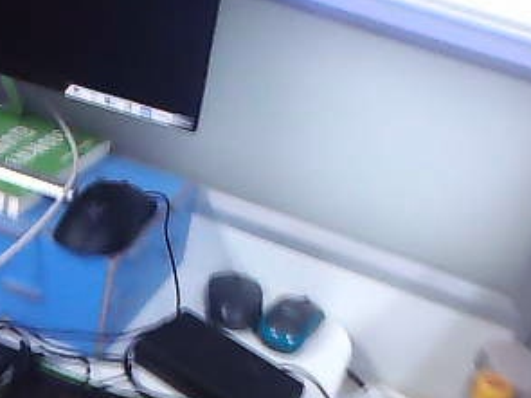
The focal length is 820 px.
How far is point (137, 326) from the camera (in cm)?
84.6
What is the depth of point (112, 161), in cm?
92.4
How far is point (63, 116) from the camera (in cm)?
96.6
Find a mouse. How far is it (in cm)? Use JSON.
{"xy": [103, 218], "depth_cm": 76.8}
